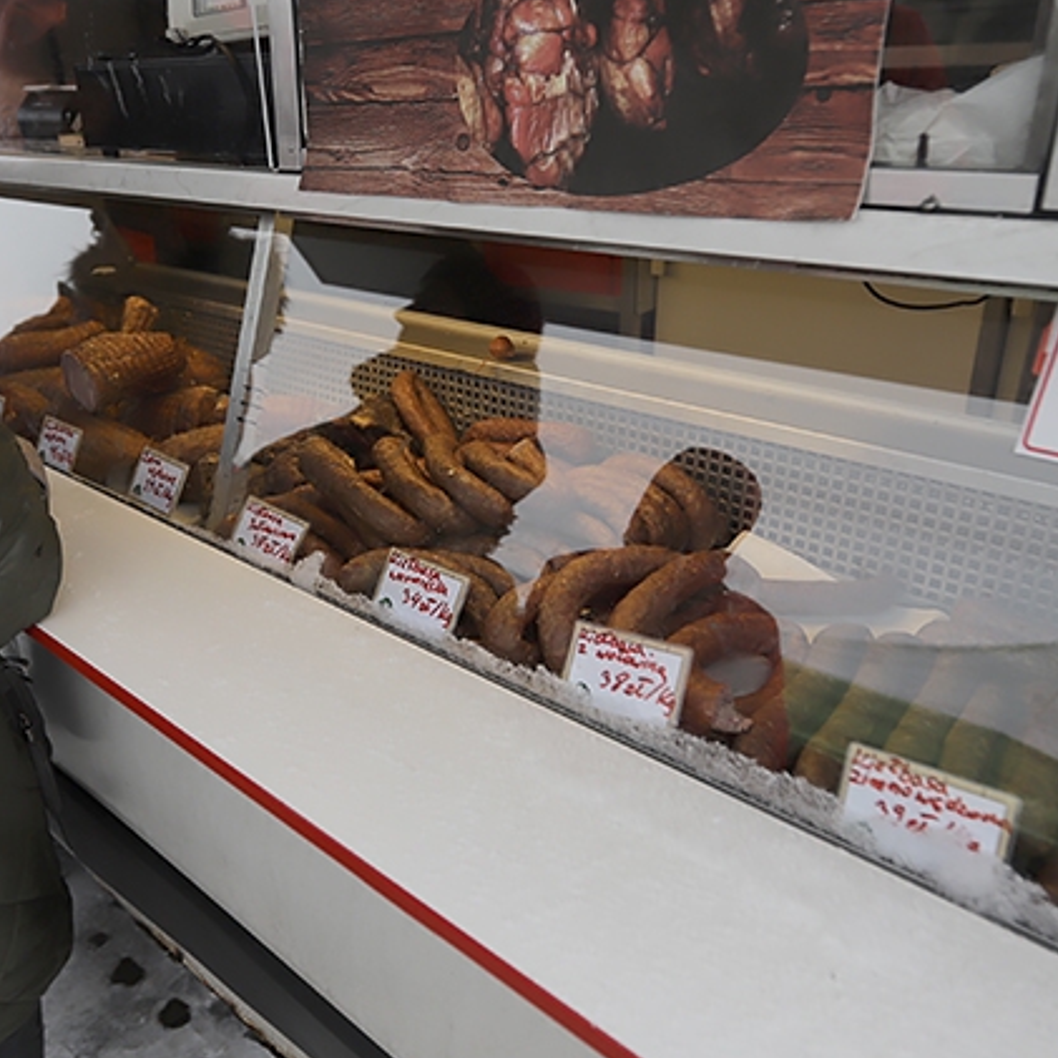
<question>distance from camera to the price tag at [926, 807]?</question>
<answer>765 mm</answer>
<question>What size is the price tag at [926, 807] along its longest edge?</question>
<answer>115 mm</answer>
